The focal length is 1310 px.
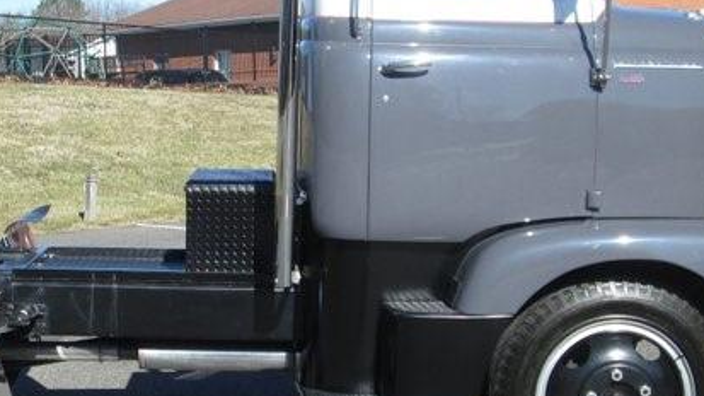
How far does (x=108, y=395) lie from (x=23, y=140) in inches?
592

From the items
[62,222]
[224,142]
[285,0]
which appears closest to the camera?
[285,0]

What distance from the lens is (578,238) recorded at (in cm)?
496

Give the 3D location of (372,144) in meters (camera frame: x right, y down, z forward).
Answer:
(0.08, -0.20, 5.00)

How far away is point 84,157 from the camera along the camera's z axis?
2042 centimetres

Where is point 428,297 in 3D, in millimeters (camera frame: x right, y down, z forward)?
(296, 388, 5141)

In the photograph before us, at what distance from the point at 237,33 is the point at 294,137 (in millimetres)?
40089

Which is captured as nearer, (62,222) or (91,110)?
(62,222)

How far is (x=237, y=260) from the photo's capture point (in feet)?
17.1

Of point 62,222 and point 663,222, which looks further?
point 62,222

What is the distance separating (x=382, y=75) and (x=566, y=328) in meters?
1.16

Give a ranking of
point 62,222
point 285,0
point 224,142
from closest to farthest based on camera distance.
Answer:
point 285,0, point 62,222, point 224,142

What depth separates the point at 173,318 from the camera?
205 inches

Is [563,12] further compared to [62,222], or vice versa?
[62,222]

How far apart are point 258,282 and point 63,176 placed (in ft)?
47.0

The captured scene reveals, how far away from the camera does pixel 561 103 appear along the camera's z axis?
5.08m

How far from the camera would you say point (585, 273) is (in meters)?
5.08

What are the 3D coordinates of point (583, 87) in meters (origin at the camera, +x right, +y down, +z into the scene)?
(0.87, -0.42, 5.09)

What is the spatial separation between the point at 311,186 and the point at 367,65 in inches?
20.4

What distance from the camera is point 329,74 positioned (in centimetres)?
500

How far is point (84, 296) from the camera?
17.0 ft

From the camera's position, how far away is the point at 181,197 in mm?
17151

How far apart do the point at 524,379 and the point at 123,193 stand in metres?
13.2
